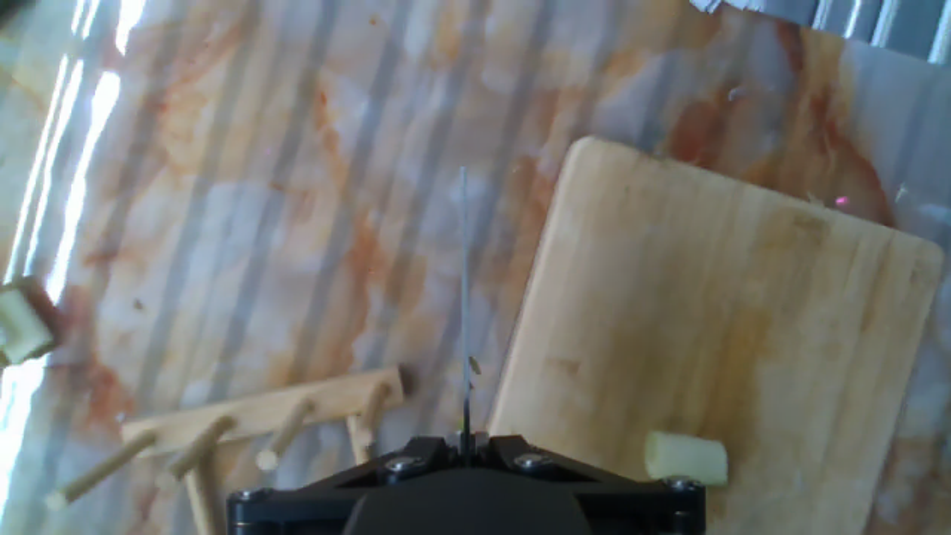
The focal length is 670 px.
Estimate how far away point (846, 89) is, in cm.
41.2
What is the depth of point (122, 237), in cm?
38.0
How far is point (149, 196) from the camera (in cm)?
38.0
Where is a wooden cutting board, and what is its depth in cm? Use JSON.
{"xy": [724, 309], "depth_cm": 39.4}
